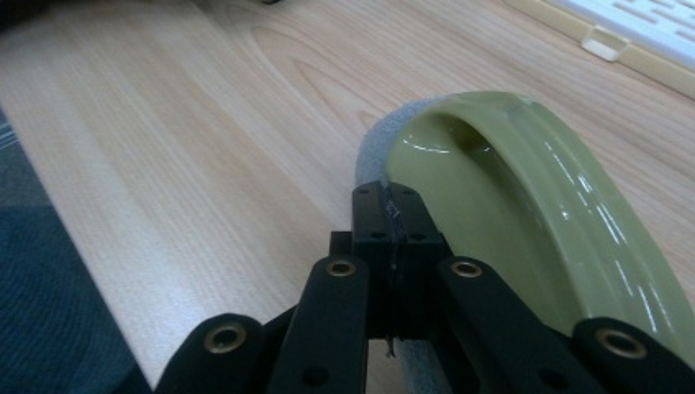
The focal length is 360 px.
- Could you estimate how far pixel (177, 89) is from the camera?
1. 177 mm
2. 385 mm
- 1.
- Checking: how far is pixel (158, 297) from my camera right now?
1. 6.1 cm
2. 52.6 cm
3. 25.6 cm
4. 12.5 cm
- 4.
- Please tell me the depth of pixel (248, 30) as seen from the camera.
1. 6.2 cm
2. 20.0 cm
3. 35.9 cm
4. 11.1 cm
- 2.
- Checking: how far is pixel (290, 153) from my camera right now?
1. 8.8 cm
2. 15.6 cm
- 2.
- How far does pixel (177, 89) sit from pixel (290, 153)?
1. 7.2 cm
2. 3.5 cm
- 1.
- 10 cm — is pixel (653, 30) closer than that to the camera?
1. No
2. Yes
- 1.
